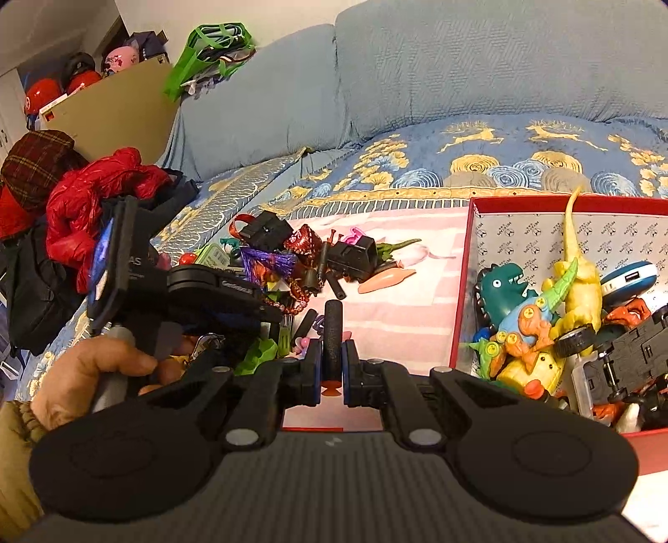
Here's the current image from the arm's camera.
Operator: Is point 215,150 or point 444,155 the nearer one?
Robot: Point 444,155.
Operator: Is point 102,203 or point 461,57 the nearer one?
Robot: Point 461,57.
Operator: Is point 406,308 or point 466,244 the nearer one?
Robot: Point 466,244.
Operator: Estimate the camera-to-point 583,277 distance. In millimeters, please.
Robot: Approximately 159 mm.
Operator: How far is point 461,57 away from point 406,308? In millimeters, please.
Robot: Approximately 796 mm.
